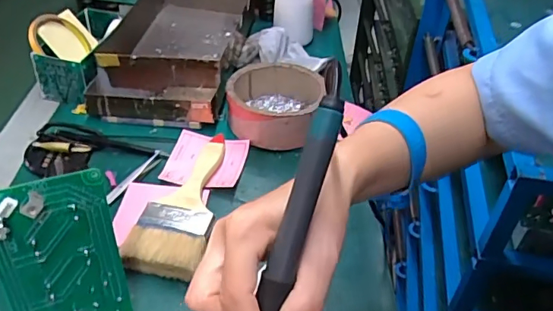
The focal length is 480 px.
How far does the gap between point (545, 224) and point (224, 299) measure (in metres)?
0.428

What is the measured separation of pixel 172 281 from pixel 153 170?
16.2cm

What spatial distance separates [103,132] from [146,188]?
0.390ft

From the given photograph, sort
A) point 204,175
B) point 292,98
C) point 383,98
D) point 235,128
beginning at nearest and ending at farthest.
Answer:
point 204,175, point 235,128, point 292,98, point 383,98

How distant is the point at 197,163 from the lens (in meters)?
0.534

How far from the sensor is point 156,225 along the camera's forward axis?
0.456 meters

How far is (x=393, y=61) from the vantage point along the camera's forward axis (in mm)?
1337

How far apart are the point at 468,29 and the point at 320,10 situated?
0.778 ft

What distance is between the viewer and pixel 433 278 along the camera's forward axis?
77.9 cm

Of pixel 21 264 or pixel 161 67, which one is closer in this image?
pixel 21 264

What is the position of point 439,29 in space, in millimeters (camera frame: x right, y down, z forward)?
(311, -241, 924)

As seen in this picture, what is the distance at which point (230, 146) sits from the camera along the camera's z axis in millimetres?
569

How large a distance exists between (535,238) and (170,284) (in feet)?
1.255

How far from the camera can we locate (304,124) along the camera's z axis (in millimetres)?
560

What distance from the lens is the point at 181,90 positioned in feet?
1.967

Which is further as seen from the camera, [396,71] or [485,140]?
[396,71]

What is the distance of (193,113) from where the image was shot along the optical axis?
0.580m

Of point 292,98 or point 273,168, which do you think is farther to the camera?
point 292,98

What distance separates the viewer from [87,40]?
2.164 feet

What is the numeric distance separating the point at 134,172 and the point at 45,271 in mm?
187

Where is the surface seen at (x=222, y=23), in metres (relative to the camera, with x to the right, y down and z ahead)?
(-0.095, -0.234, 0.860)

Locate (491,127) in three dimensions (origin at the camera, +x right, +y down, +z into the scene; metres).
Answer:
(0.156, -0.021, 0.351)

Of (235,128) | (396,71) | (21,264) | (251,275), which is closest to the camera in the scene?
(251,275)
